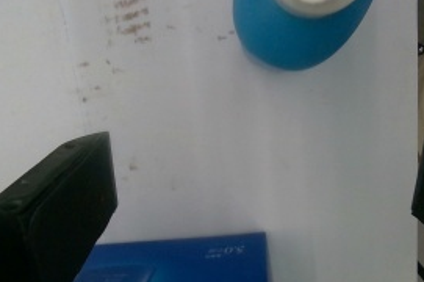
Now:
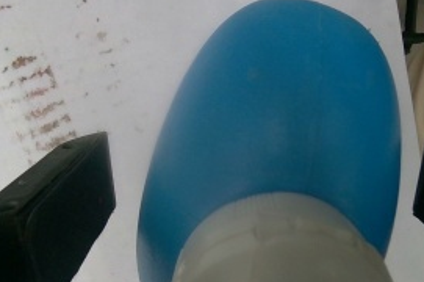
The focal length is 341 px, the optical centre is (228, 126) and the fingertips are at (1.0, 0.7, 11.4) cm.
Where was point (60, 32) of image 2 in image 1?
out of view
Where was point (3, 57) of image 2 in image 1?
out of view
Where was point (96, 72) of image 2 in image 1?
out of view
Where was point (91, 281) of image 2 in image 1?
[133, 152]
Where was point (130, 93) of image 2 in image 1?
out of view
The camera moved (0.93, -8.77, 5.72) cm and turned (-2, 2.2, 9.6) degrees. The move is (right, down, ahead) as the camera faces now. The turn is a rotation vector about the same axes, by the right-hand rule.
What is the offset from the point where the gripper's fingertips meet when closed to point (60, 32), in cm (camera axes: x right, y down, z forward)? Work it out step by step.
Same point in image 1: out of view, so can't triangulate
Depth by eye ≈ 21.1 cm
Right of the camera = (x - centre x) * depth / focal length = (60 - 228) * 21.1 / 341 = -10.4 cm
Down from the camera = (y - centre y) * depth / focal length = (32 - 126) * 21.1 / 341 = -5.8 cm
Offset = (right, down, depth) - fingertips = (-10.4, -5.8, 21.1) - (1.0, 0.7, 11.4) = (-11.4, -6.5, 9.7) cm
Between the fingers? no
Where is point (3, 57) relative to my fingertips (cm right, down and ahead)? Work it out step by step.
Same point in image 1: out of view, so can't triangulate
Depth by eye ≈ 21.1 cm
Right of the camera ≈ -14.1 cm
Down from the camera ≈ -4.3 cm
Offset = (right, down, depth) - fingertips = (-14.1, -4.3, 21.1) - (1.0, 0.7, 11.4) = (-15.1, -5.0, 9.7) cm
Between the fingers? no
